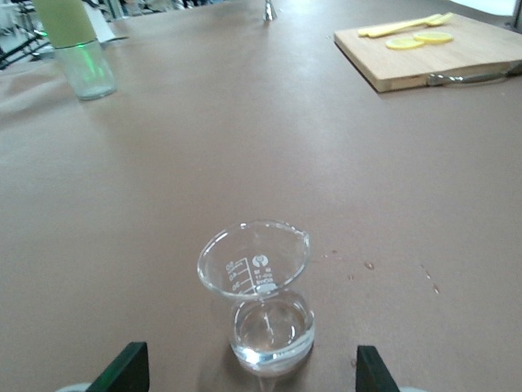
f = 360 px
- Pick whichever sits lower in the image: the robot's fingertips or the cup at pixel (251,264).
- The robot's fingertips are lower in the image.
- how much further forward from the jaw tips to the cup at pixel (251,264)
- About 5.5 centimetres, forward only.
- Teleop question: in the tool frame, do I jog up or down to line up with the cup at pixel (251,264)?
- Go up.
